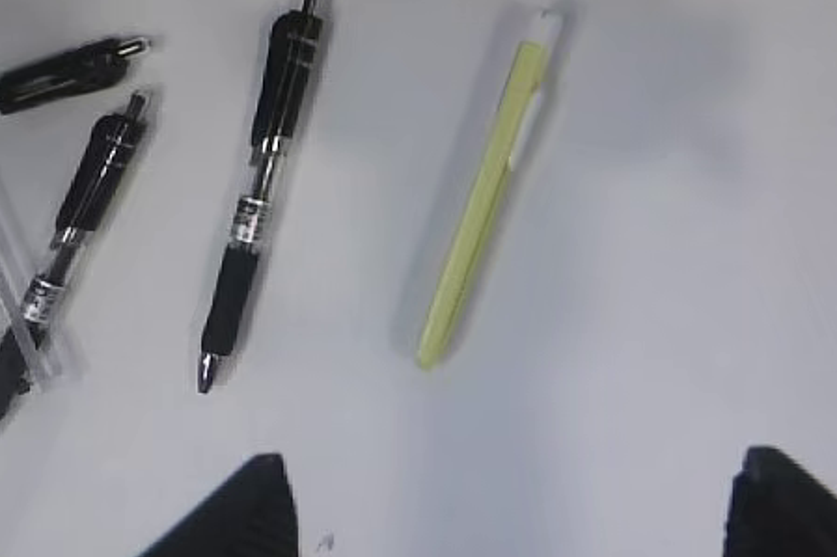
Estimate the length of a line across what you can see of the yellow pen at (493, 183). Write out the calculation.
Real span ≈ 12.7 cm
Opposite edges: (431, 368), (551, 11)
Apparent span = √((551 − 431)² + (368 − 11)²) = 377 px
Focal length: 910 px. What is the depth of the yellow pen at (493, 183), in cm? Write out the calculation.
Distance from the camera = focal length × real span / apparent span = 910 × 12.7 / 377 = 30.7 cm
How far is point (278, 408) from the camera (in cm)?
33.4
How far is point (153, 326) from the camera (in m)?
0.338
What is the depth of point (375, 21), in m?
0.318
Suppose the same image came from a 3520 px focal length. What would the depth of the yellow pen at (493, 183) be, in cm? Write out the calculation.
Distance from the camera = focal length × real span / apparent span = 3520 × 12.7 / 377 = 118.6 cm
